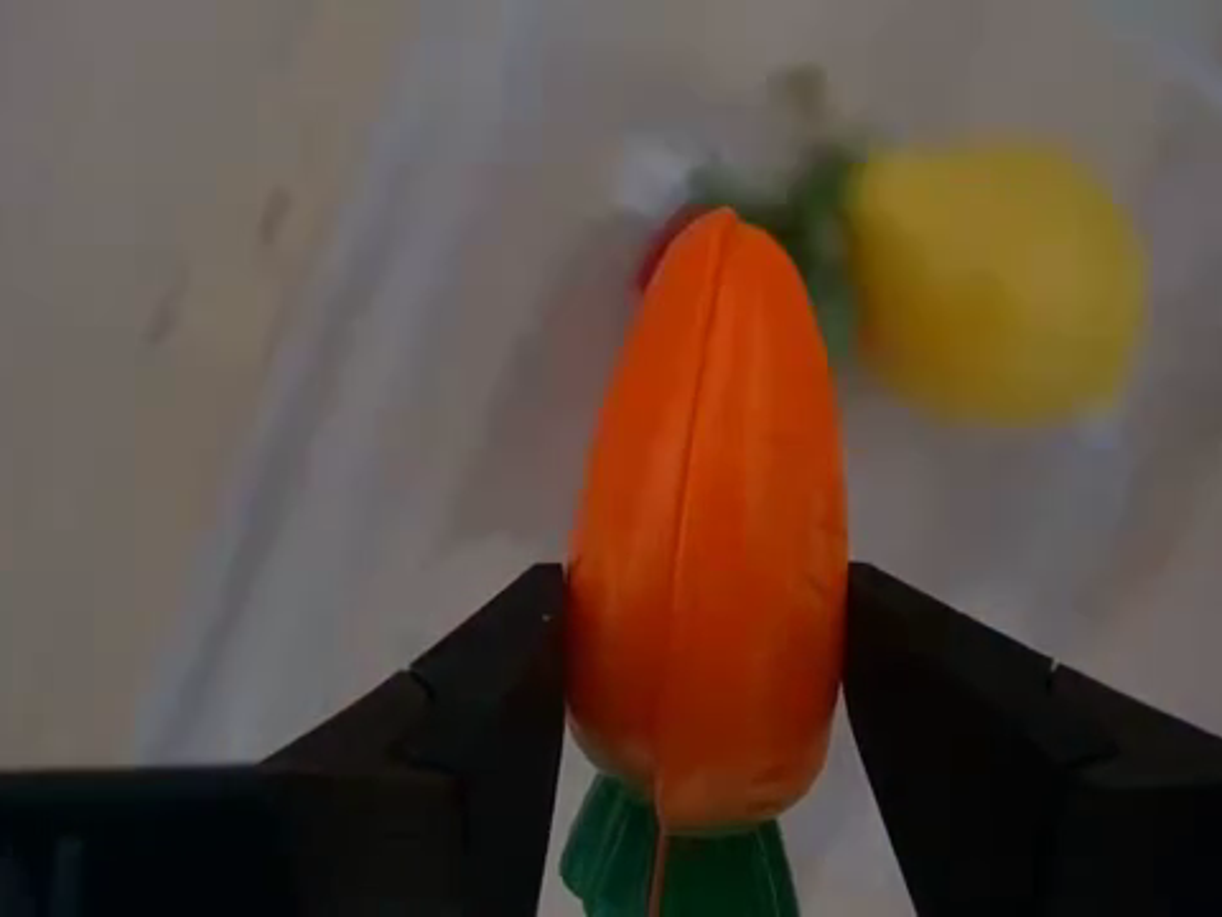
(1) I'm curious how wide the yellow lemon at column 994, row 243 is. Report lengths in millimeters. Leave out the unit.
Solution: 43
